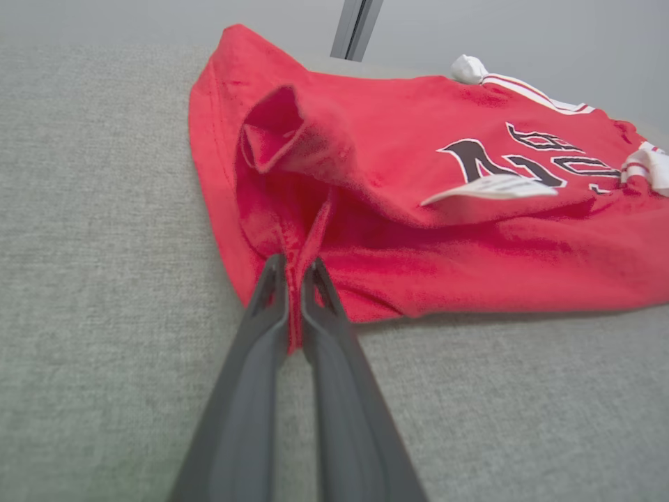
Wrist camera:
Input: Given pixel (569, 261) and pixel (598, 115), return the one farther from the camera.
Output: pixel (598, 115)
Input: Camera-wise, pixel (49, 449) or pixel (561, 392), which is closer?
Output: pixel (49, 449)
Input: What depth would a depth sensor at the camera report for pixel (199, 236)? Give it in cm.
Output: roughly 12.7 cm
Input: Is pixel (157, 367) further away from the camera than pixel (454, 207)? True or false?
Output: false
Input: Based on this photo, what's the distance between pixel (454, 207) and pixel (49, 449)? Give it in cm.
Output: roughly 15.7 cm
